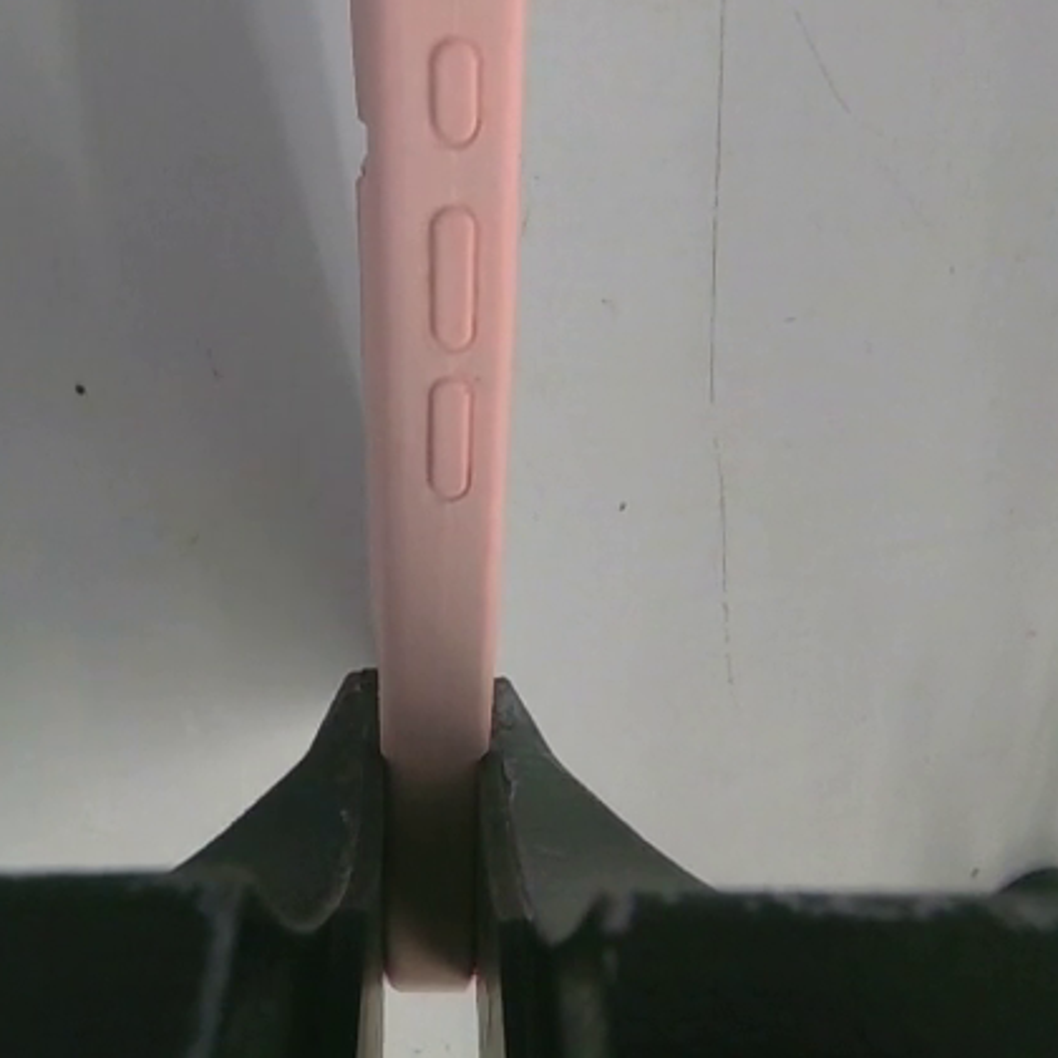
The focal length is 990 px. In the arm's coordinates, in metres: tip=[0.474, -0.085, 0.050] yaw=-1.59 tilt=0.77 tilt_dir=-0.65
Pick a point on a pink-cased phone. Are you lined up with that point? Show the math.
Pink-cased phone: at (437, 18)
Where the gripper would land if lowered straight down: (346, 621)
Error right in the image ≈ -0.028 m (as if seen from straight overhead; perspective puts the point's pixel right of the landing spot)
Error up in the image ≈ 0.076 m
Image right, in the arm's axes = (cos(yaw), sin(yaw)) = (cos(-1.59), sin(-1.59)) = (-0.019, -1.000)
Image up, in the arm's axes = (-sin(yaw), cos(yaw)) = (1.000, -0.019)
Move = error right × image right + error up × image up = -0.028 × (-0.019, -1.000) + 0.076 × (1.000, -0.019) = (0.077, 0.027) m
New position = tip + move = (0.474, -0.085) + (0.077, 0.027) = (0.551, -0.058) m
Distance to move = √(0.077² + 0.027²) = 0.082 m
Lined up (within 0.02 m)? 0.082 ≥ 0.02, so no
